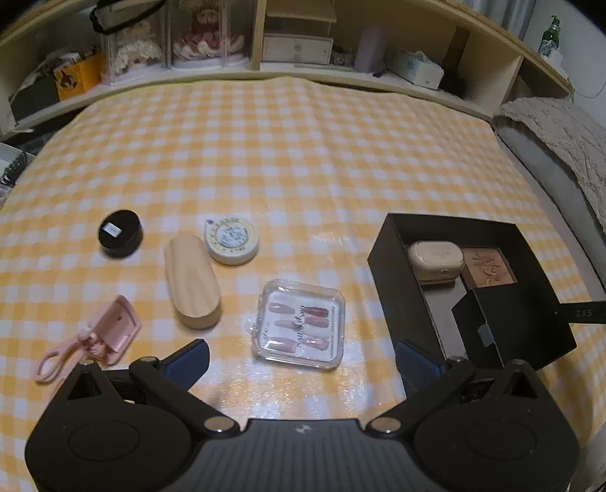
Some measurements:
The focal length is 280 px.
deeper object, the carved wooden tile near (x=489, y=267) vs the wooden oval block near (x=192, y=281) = carved wooden tile
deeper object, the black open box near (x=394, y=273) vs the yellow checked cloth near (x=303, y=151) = yellow checked cloth
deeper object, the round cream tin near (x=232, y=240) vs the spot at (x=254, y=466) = round cream tin near (x=232, y=240)
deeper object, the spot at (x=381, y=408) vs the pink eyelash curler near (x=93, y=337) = spot at (x=381, y=408)
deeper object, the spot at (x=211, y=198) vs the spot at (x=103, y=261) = spot at (x=211, y=198)
